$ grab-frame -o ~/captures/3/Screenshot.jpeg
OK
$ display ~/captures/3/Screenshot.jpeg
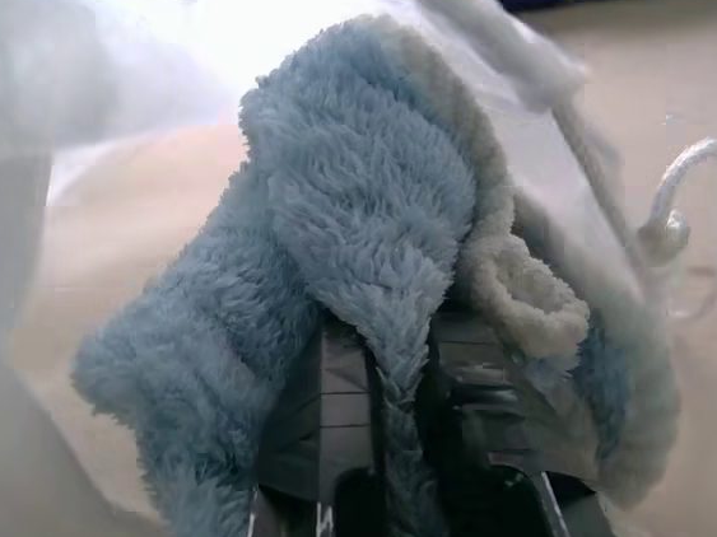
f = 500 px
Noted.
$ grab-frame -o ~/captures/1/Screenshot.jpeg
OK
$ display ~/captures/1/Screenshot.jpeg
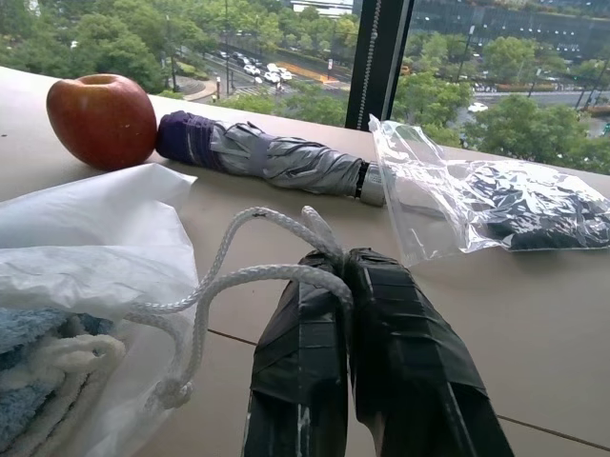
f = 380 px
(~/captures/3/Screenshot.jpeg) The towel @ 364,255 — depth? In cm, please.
7.5
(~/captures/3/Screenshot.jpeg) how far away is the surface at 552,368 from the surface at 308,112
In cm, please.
6.0
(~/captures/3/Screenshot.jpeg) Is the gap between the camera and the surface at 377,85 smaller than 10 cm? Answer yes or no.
yes
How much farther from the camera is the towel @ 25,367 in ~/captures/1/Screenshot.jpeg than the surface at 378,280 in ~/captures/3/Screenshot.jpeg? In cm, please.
5.4
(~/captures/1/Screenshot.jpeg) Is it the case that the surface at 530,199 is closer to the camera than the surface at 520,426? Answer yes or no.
no
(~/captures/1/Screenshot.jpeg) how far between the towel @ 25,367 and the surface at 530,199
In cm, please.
33.9
